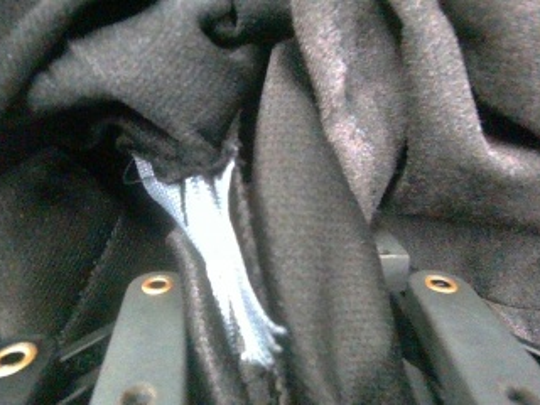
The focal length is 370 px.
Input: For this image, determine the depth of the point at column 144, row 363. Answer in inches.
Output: 2.1 in
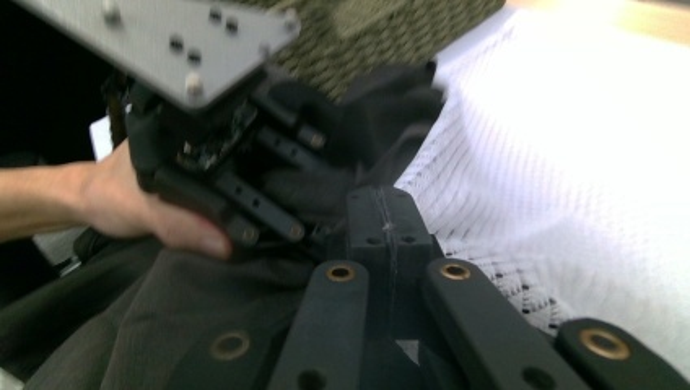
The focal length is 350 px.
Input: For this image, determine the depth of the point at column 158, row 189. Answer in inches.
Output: 6.2 in
